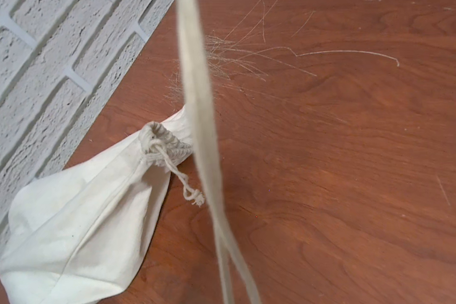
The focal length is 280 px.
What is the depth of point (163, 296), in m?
0.29
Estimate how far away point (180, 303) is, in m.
0.28
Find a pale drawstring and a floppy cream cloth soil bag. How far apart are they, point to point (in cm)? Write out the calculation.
Pale drawstring: at (192, 193), depth ≈ 31.9 cm
Floppy cream cloth soil bag: at (83, 216), depth ≈ 24.7 cm
Gap in the image plane ≈ 8.3 cm
Depth gap = 31.9 - 24.7 = 7.2 cm
Straight-line distance = sqrt(gap in the image plane^2 + depth gap^2) = sqrt(8.3^2 + 7.2^2) = 11.0 cm
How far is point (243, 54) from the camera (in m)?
0.38
